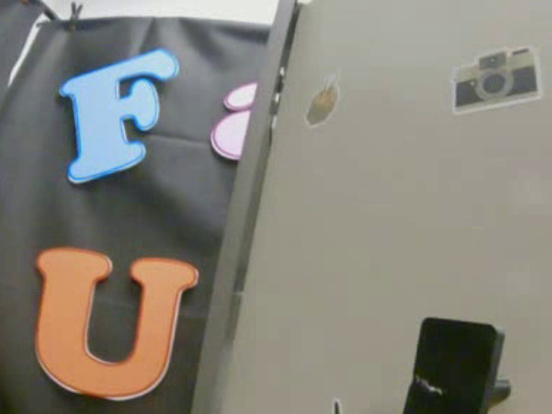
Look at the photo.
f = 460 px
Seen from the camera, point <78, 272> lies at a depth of 83.2cm.
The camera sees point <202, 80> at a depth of 99.4cm.
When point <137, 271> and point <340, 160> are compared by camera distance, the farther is point <137, 271>.
